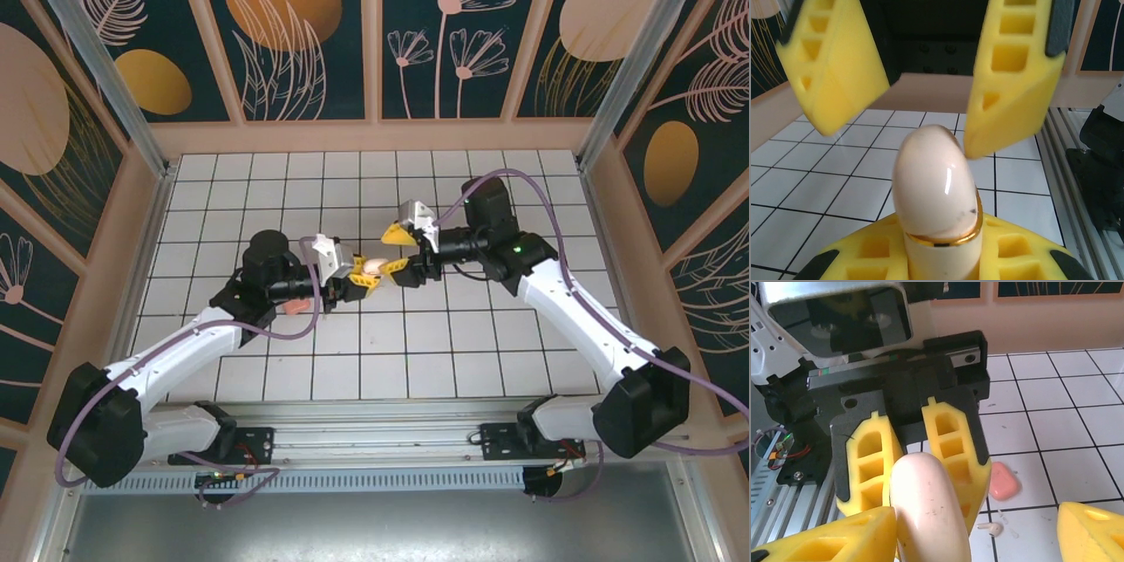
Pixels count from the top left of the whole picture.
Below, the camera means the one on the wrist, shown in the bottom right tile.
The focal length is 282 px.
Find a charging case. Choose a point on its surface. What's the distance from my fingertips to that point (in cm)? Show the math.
Where the fingertips would meet: pixel (976, 519), depth ≈ 9.3 cm
Charging case: pixel (1004, 481), depth ≈ 41.8 cm
Ahead = object depth - fingertip depth = 41.8 - 9.3 = 32.5 cm
Right of the fingertips ≈ 4.7 cm
Down from the fingertips ≈ 6.4 cm
Total distance = √(ahead² + right² + down²) = √(32.5² + 4.7² + 6.4²) = 33.5 cm
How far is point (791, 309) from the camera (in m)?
0.08
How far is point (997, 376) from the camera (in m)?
0.63
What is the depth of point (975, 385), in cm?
16.7
